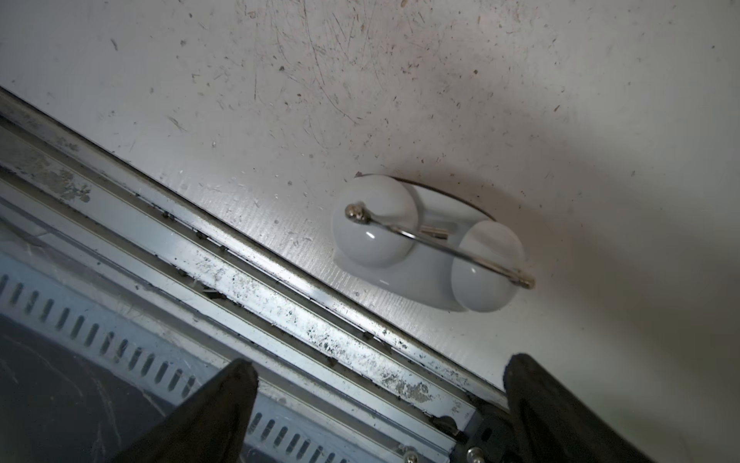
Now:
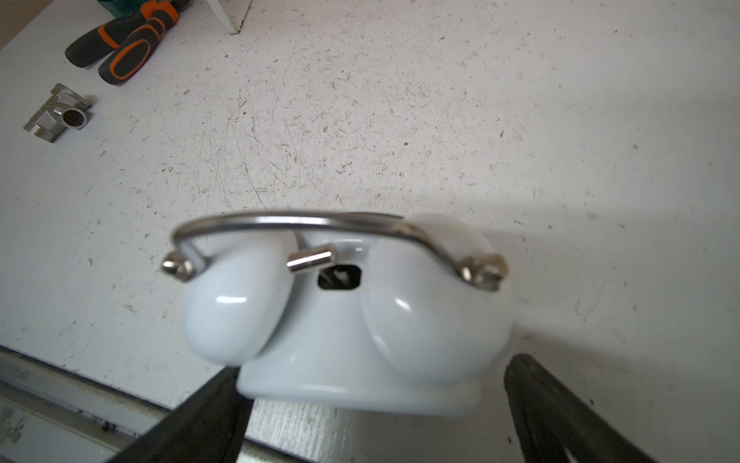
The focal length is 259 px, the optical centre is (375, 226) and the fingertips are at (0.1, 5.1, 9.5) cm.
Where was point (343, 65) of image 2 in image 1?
out of view
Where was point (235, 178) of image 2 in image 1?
[291, 17]
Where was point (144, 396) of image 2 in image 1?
[200, 205]
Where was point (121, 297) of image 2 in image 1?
[165, 108]
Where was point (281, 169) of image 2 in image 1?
[344, 32]
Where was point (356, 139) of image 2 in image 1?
[432, 37]
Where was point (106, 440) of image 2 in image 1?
[170, 225]
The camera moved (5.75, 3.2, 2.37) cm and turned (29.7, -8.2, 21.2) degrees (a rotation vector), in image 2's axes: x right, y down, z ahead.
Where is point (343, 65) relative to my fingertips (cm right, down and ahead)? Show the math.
Match in image 1: out of view, so can't triangulate
Depth by eye ~ 25.0 cm
Right of the camera ~ -3.1 cm
Down from the camera ~ -14.5 cm
Offset = (right, down, depth) - fingertips = (-3.1, -14.5, 25.0) - (0.1, 5.1, 9.5) = (-3.2, -19.6, 15.5) cm
Is that point where the fingertips would close? no
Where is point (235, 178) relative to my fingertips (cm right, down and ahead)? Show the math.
Match in image 1: (291, 17)
Lens distortion: small
Without the rotation = (291, 17) rotated by (-29.7, 8.2, -21.2) degrees = (310, 212)
Shift in x = 310 - 235 = 75 px
Pixels from centre = 310 - 375 = -65 px
Depth = (focal length * move right - pixels from centre * move ahead) / shift = (259 * 5.75 - (-65) * 2.37) / 75 = (1489.25 - (-154.05)) / 75 = 1643.3 / 75 = 21.9 cm
Right of the camera ~ -11.9 cm
Down from the camera ~ -3.8 cm
Offset = (right, down, depth) - fingertips = (-11.9, -3.8, 21.9) - (0.1, 5.1, 9.5) = (-12.0, -8.9, 12.4) cm
Is that point where the fingertips would close? no
